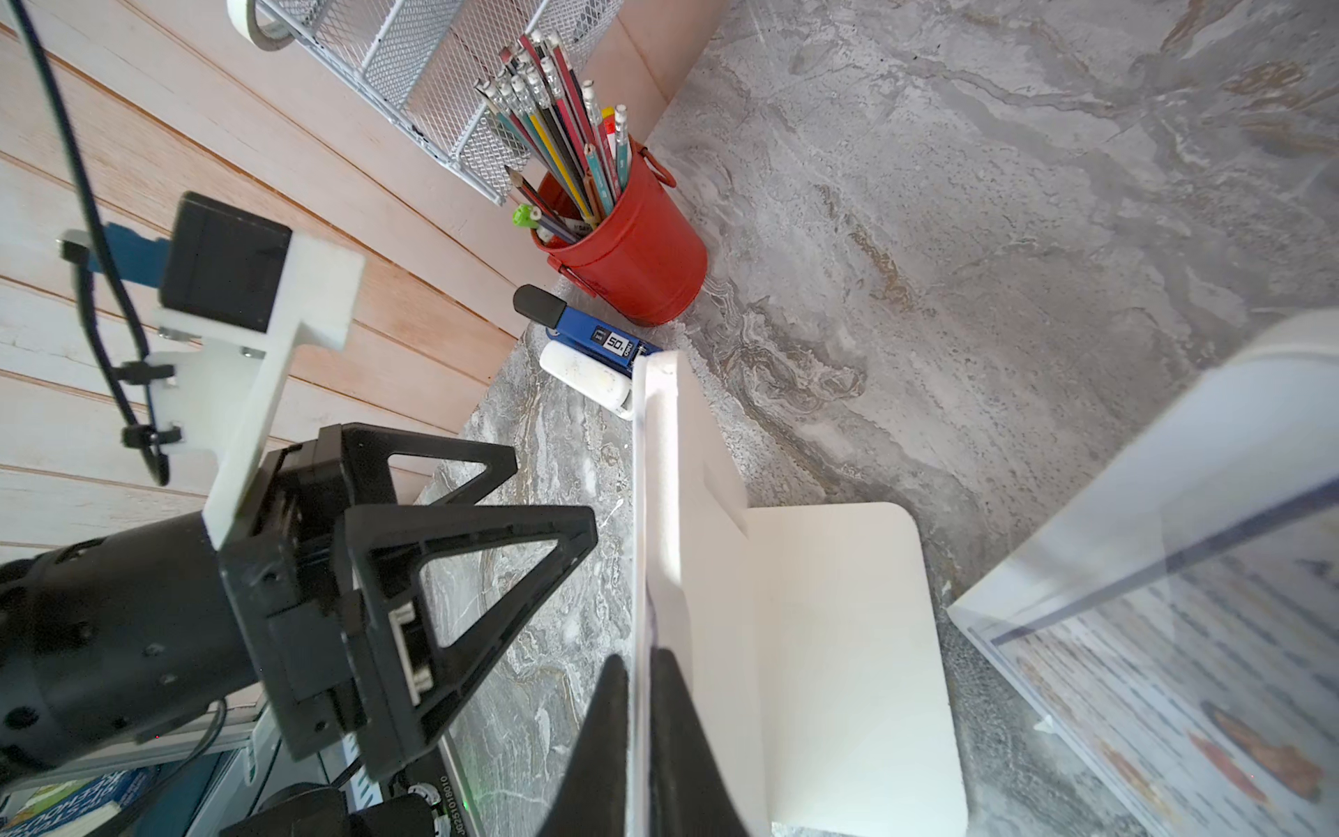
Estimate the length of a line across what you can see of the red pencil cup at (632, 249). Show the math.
Actual span ≈ 8.9 cm
Edge pixels: (585, 290), (679, 209)
Span in the image = √((679 − 585)² + (290 − 209)²) = 124 px
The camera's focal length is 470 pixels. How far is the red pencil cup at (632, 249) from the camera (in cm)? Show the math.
Distance = focal length × actual span / span in the image = 470 × 8.9 / 124 = 33.7 cm
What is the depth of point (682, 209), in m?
0.43
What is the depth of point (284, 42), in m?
0.33
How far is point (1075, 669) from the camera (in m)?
0.17
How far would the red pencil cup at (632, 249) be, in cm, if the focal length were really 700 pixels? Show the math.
Distance = focal length × actual span / span in the image = 700 × 8.9 / 124 = 50.2 cm
